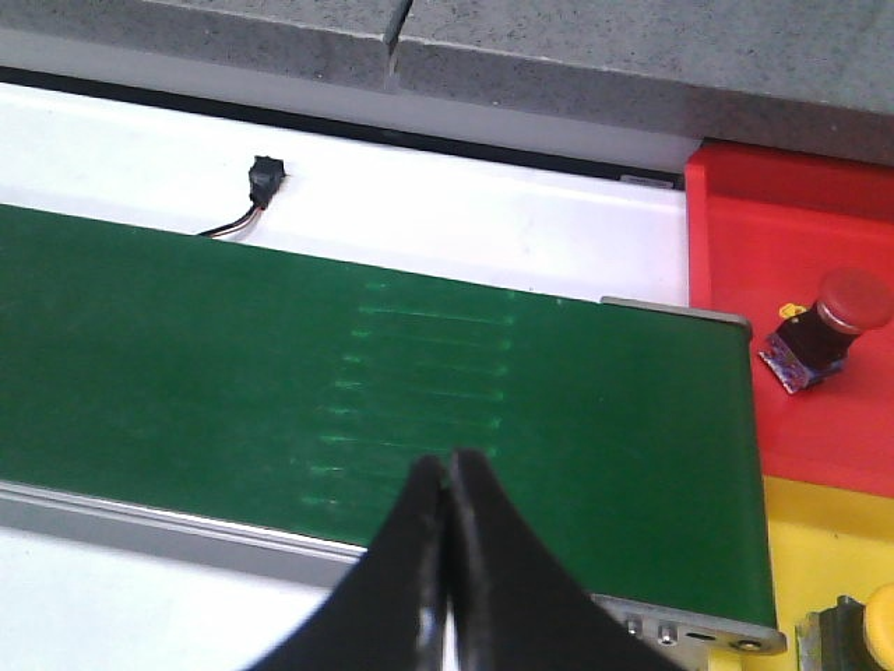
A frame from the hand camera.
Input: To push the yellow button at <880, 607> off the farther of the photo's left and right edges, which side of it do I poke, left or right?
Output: Right.
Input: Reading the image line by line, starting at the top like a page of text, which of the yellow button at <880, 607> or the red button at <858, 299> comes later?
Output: The yellow button.
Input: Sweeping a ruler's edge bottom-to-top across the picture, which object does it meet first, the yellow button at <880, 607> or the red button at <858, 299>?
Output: The yellow button.
